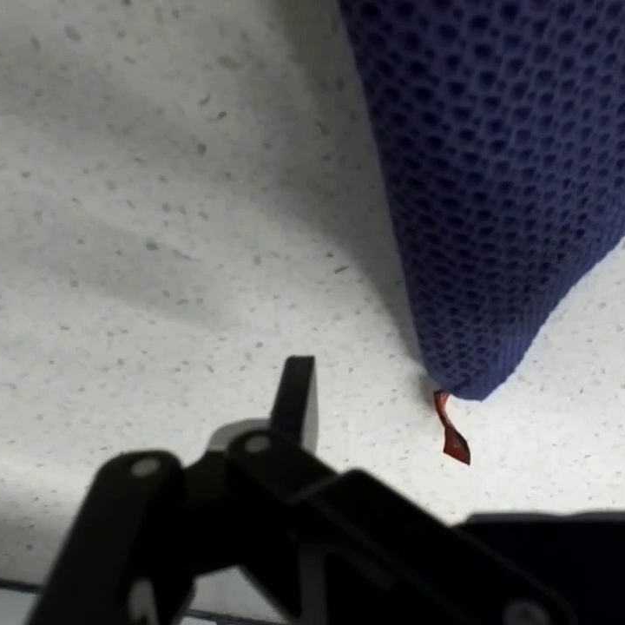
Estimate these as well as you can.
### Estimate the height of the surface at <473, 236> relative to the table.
roughly 1 inch

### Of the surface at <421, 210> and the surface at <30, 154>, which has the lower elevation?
the surface at <30, 154>

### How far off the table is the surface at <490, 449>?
roughly 0 inches

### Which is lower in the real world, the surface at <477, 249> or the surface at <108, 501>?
the surface at <477, 249>

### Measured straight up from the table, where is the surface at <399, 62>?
roughly 1 inch

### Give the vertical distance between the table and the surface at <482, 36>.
roughly 1 inch

